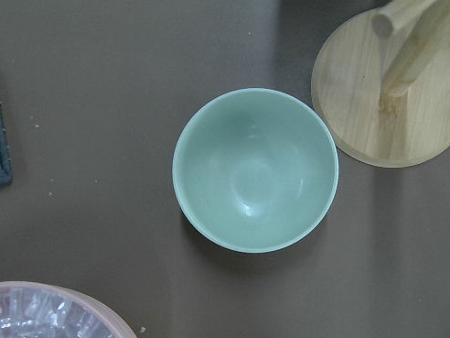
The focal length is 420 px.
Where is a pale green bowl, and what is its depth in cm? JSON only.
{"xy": [256, 169], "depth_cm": 39.1}
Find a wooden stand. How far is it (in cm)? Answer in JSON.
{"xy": [395, 88], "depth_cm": 36.8}
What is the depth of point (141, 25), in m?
0.415
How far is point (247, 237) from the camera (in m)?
0.359
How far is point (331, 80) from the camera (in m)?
0.392
